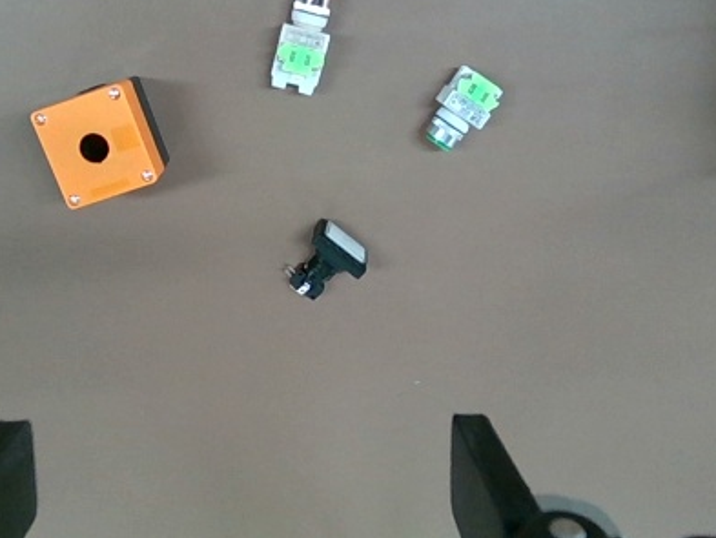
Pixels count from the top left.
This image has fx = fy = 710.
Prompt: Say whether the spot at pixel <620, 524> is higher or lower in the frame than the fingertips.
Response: lower

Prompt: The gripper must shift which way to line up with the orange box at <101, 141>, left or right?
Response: left

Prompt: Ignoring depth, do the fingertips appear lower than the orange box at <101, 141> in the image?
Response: yes

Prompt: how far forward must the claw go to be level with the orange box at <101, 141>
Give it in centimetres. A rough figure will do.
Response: about 37 cm

